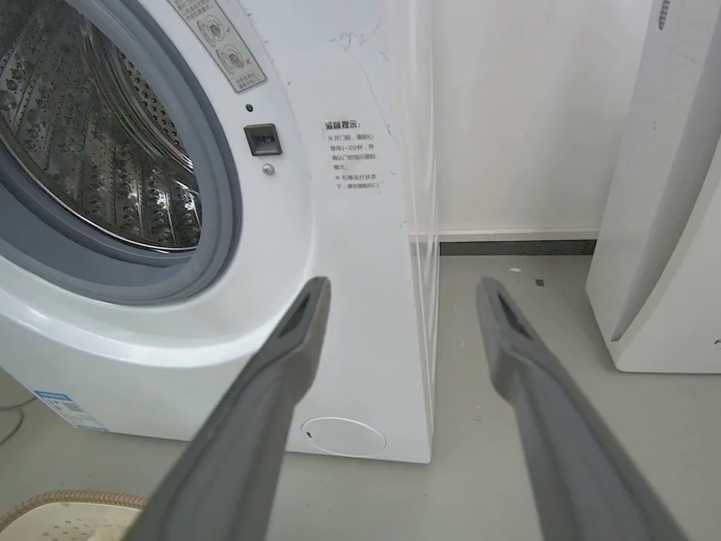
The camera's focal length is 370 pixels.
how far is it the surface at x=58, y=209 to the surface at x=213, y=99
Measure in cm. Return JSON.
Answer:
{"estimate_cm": 34.2}
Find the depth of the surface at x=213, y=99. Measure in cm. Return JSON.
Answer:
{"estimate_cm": 25.8}
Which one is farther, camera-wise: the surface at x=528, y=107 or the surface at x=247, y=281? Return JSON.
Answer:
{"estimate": "surface at x=528, y=107"}
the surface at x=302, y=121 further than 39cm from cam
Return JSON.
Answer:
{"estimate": false}
